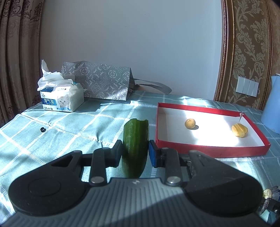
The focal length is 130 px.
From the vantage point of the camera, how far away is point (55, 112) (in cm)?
35.8

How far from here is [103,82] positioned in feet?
1.485

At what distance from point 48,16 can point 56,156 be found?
1.084 meters

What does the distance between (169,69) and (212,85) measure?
26.0cm

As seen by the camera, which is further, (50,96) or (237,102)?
(237,102)

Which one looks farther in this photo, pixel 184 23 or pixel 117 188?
pixel 184 23

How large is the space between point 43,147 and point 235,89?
83.0cm

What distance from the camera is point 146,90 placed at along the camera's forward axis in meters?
0.611

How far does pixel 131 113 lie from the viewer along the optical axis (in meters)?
0.383

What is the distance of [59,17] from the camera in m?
0.642

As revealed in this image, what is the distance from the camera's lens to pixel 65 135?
0.867 ft

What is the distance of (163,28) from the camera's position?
587mm

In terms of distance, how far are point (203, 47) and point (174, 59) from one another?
183mm

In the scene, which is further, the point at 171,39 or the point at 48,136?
the point at 171,39

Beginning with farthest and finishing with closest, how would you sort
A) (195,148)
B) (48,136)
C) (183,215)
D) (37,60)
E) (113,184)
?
(37,60)
(48,136)
(195,148)
(113,184)
(183,215)

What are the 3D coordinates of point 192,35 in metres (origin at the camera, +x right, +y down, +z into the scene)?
(0.304, -0.406, 0.567)

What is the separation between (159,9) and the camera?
1.790ft

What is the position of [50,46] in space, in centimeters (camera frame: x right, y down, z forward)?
(-65.5, -49.0, 74.6)

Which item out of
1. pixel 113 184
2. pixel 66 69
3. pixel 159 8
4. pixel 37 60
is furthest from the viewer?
pixel 37 60

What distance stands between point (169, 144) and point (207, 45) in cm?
63.6

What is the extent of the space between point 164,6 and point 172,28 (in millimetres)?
143

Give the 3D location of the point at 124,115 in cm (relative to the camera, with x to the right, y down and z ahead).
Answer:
(-3.2, 1.5, 36.5)

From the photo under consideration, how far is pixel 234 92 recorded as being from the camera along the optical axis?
557 millimetres
